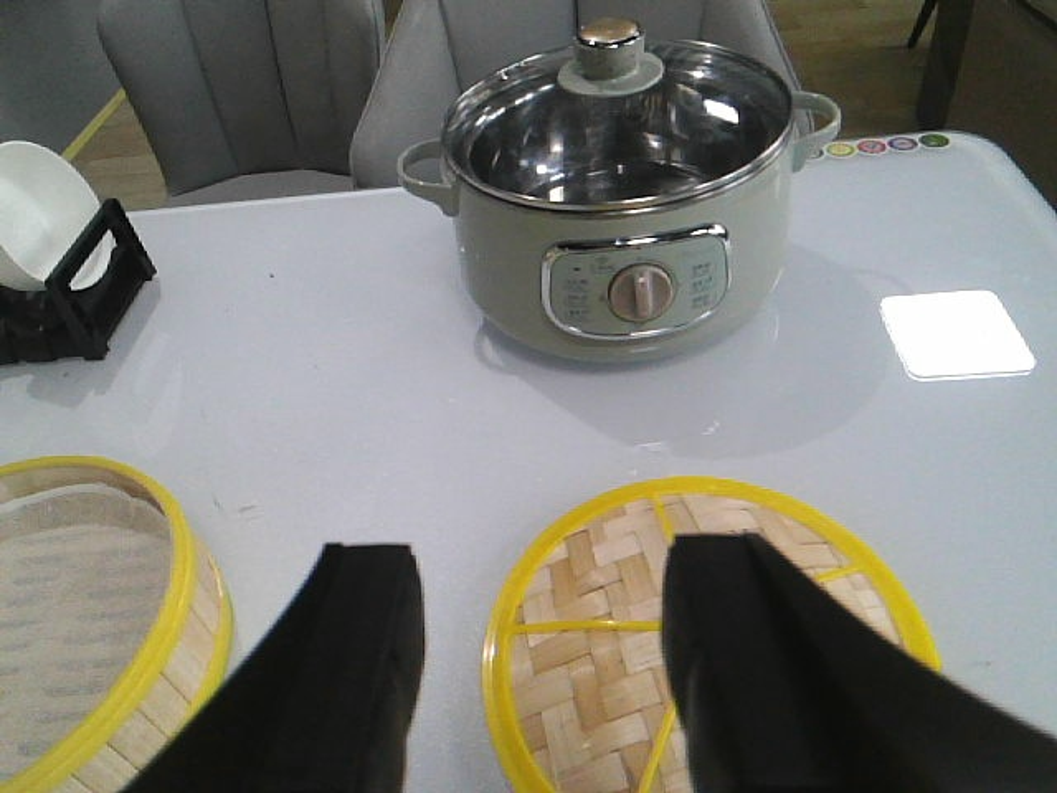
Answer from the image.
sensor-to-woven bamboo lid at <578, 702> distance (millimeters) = 382
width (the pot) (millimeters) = 253
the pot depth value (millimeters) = 484
